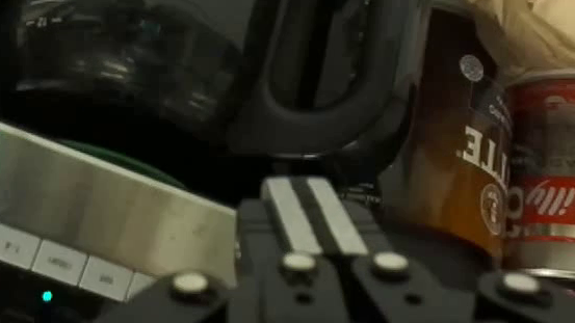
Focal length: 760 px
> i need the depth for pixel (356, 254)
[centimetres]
That's 14.1 cm.
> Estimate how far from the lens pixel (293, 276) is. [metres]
It's roughly 0.128 m from the lens.
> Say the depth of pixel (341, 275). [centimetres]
About 13.9 cm from the camera.
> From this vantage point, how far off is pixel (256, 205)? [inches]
Close to 6.6 in.
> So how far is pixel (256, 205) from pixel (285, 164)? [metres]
Approximately 0.122 m.
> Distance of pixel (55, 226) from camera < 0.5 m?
Yes
